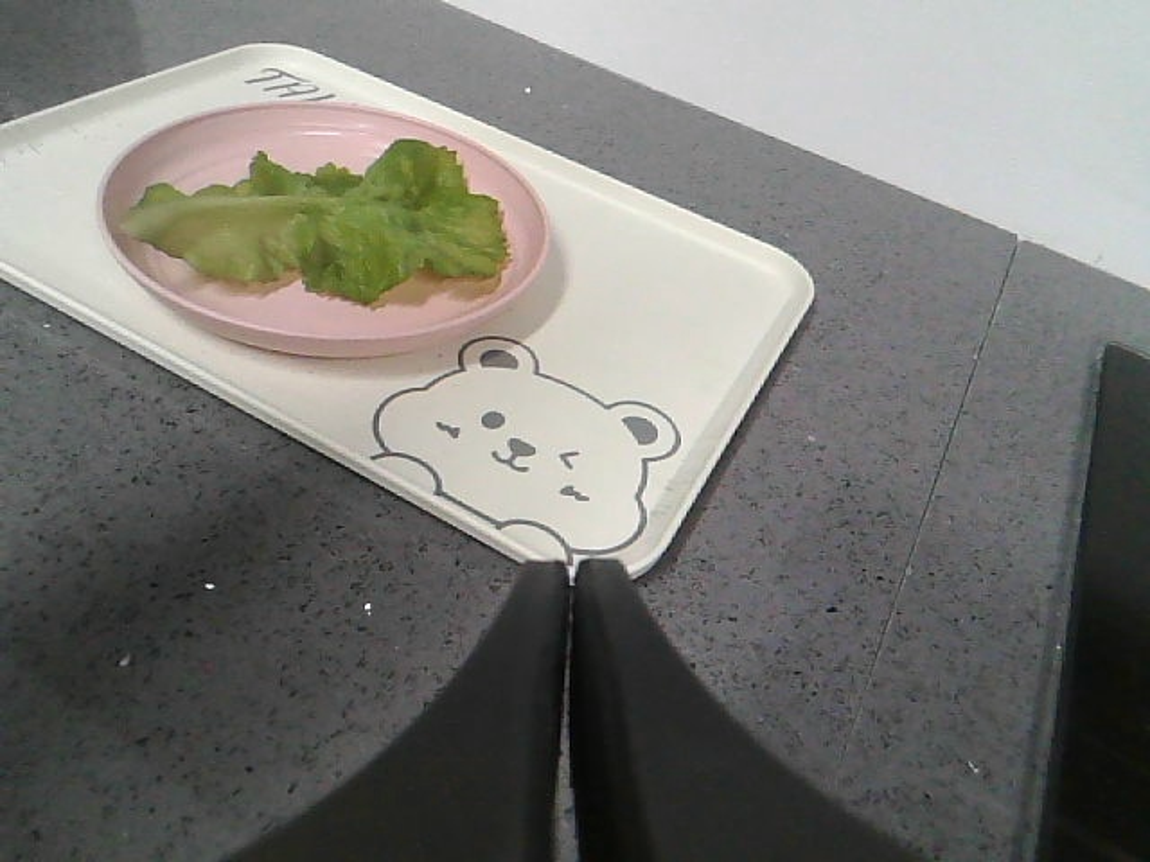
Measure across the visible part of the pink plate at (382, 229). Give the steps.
Actual span ~ 19.1 cm
Edges: (105, 229), (547, 229)
Span in the image = 547 - 105 = 442 px
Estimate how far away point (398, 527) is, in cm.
31.9
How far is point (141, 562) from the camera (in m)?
0.29
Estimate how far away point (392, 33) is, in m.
0.65
